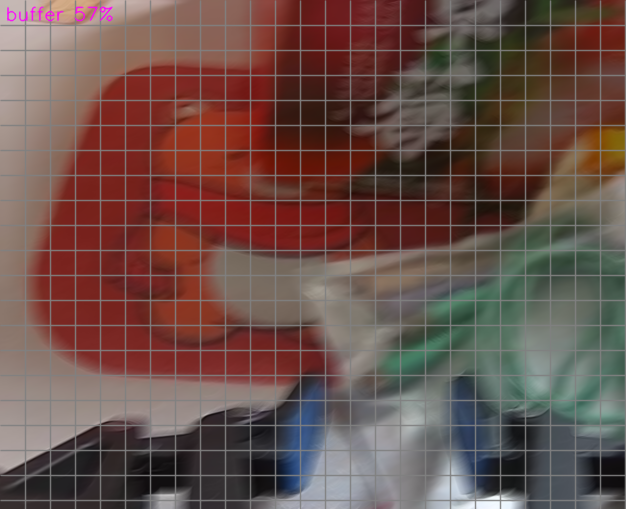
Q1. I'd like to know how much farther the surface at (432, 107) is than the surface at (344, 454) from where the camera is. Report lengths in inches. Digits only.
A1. 1.7

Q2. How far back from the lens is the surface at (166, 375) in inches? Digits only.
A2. 6.8

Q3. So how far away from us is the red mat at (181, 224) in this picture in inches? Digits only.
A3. 8.5

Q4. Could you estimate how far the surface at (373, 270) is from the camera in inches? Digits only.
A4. 7.6

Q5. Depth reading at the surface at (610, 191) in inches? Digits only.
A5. 7.7

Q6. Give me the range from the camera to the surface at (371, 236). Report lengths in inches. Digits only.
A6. 9.0

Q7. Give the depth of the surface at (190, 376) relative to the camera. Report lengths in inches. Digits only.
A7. 6.9

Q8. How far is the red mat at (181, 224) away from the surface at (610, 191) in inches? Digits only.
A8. 6.5

